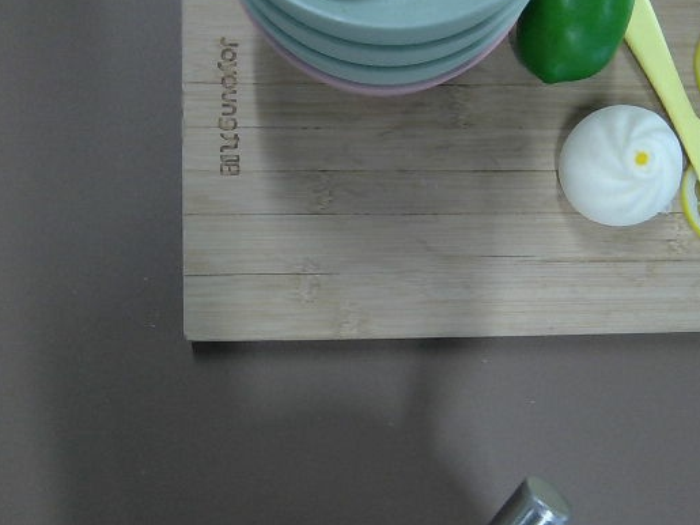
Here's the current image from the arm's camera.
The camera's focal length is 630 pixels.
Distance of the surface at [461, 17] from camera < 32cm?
yes

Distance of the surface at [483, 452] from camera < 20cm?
no

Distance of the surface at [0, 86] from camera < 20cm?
no

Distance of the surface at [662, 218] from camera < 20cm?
no

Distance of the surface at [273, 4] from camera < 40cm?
yes

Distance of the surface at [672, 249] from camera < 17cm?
no

